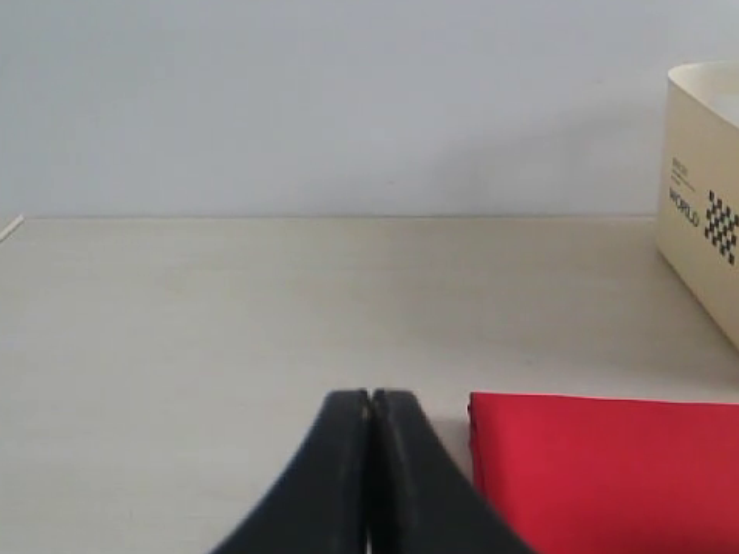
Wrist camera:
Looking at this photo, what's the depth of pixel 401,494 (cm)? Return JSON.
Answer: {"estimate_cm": 8.7}
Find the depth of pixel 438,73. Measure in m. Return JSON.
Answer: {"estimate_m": 0.637}
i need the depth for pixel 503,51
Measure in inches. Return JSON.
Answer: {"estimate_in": 24.5}
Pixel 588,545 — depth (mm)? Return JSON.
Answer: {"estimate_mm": 346}
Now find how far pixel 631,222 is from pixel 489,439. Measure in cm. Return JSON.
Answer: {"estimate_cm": 34.5}
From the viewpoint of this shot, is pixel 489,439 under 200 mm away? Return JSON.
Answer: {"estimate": false}
